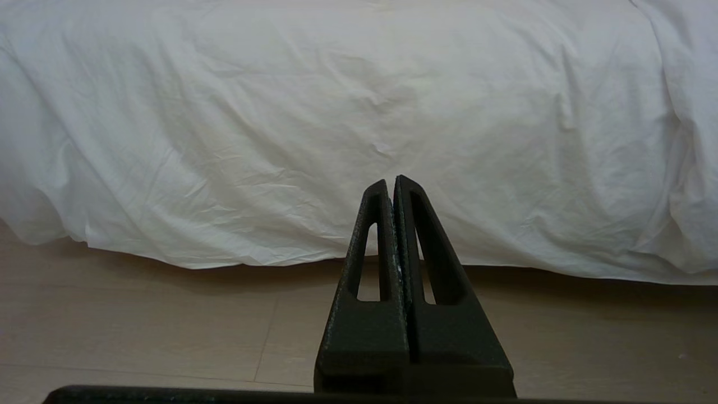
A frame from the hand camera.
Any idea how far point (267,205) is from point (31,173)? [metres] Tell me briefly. The distance of point (267,205) from point (31,173) is about 0.43 meters.
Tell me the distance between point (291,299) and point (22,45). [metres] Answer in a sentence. A straight line from point (291,299) to point (22,45) would be 0.67 meters long.
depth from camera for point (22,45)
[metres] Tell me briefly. The photo places point (22,45) at a depth of 0.59 meters.
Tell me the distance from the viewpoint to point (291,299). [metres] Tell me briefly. Point (291,299) is at a depth of 0.85 meters.
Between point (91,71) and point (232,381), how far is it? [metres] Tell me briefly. As the crow flies, point (232,381) to point (91,71) is 0.60 meters.
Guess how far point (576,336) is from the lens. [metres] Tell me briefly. Point (576,336) has a depth from the camera of 0.78 meters.
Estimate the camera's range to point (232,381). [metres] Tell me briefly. Point (232,381) has a depth from the camera of 0.71 meters.
